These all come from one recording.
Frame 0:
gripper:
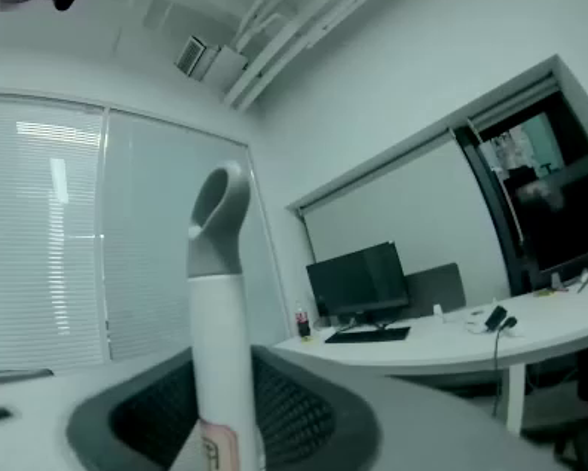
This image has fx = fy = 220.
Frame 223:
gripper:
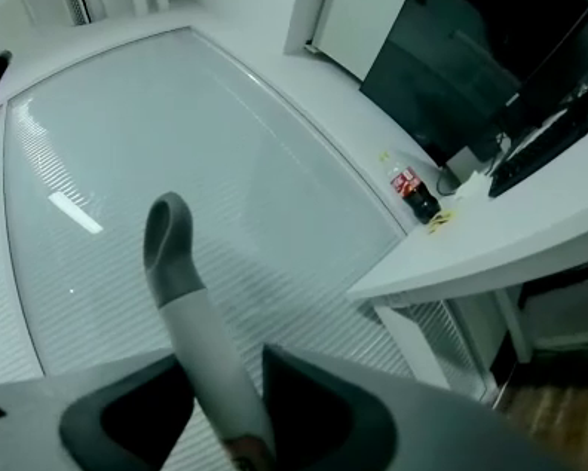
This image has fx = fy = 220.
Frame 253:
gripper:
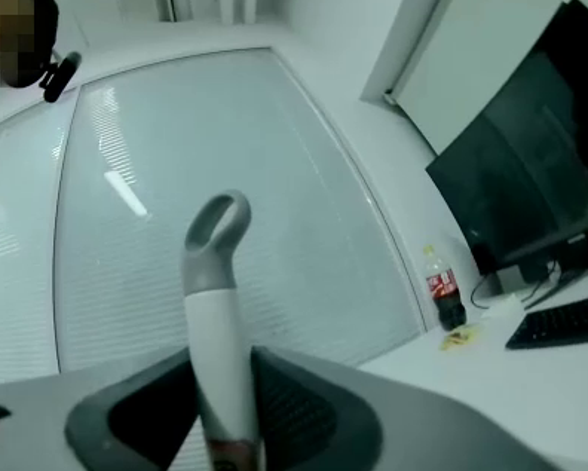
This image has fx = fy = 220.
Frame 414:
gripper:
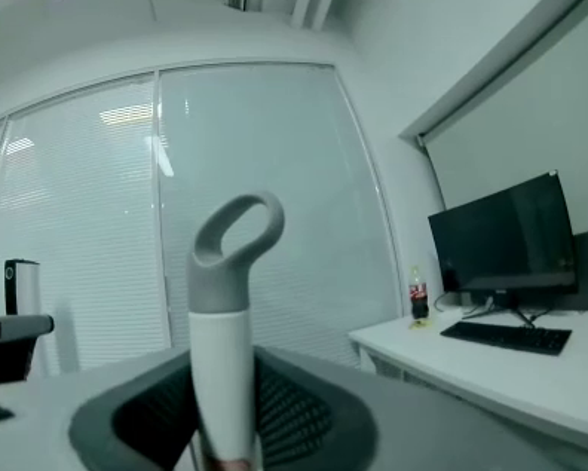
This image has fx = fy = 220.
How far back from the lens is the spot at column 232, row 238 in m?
0.99 m

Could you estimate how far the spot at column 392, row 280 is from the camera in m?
1.19 m

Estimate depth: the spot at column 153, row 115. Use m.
0.96 m

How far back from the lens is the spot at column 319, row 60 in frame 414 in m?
1.33 m

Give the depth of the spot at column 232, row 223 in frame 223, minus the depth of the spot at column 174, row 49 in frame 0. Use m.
-0.98 m

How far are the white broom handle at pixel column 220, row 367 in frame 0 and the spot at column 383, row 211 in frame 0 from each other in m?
1.65 m

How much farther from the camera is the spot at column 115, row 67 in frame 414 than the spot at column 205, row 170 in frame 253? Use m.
0.20 m

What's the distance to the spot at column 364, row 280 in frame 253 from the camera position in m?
0.73 m

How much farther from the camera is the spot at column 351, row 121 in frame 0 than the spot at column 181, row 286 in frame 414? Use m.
0.68 m

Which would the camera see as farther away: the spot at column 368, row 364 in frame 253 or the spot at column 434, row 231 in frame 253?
The spot at column 434, row 231 in frame 253

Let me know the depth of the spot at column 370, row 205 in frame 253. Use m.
0.84 m

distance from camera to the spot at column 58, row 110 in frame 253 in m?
0.67 m

